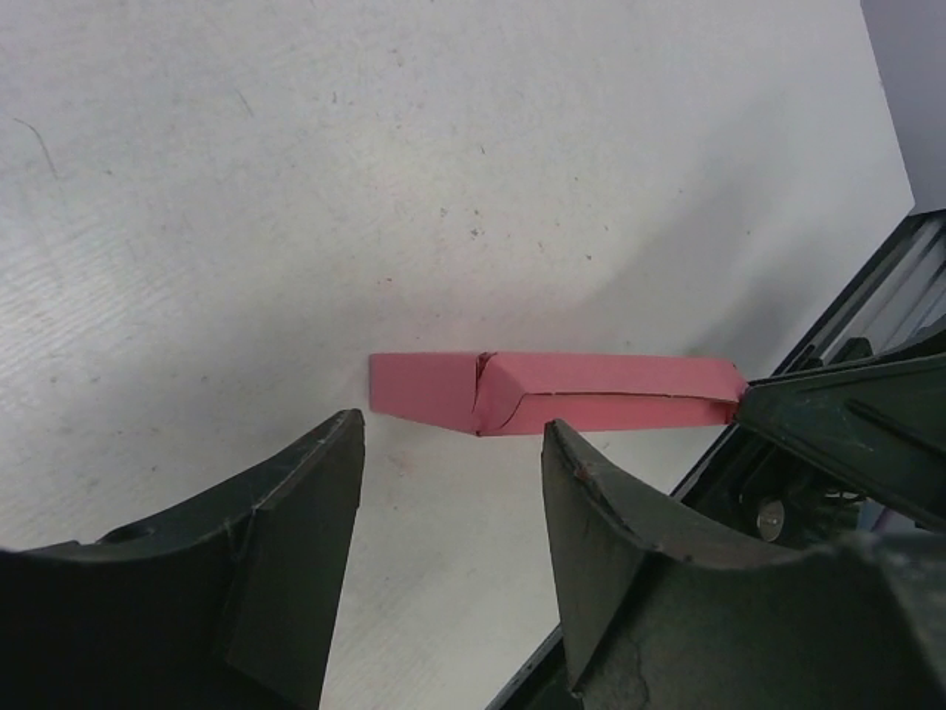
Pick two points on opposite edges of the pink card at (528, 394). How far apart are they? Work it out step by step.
Physical size ≈ 14.3 cm
Edge pixels: (371, 394), (741, 394)
Apparent size = 741 - 371 = 370 px
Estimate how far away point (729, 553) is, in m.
0.065
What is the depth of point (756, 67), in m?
0.381
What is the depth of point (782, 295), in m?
0.397
